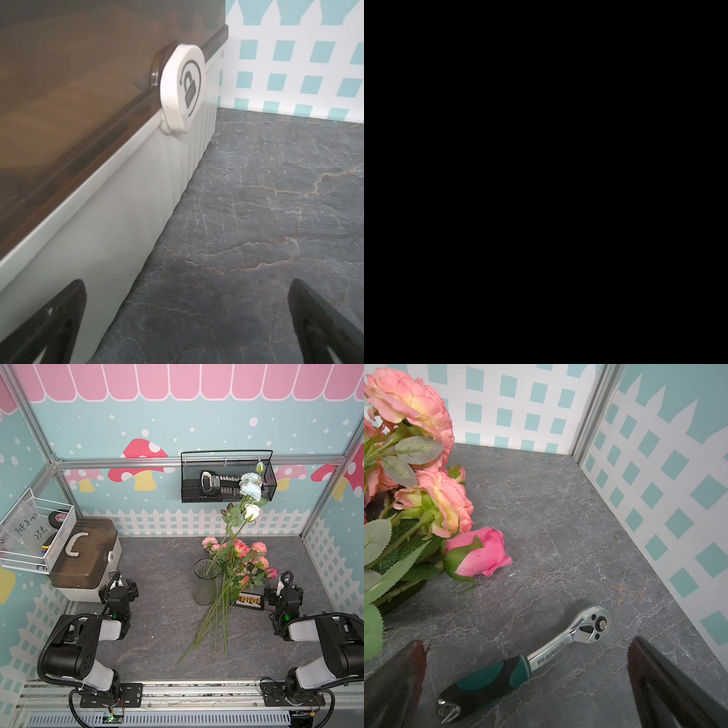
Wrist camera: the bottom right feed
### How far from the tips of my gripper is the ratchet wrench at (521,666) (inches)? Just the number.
2.6

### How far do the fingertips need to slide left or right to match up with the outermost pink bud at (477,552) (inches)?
left: 1.7

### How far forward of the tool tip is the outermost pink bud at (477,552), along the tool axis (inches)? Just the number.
3.8

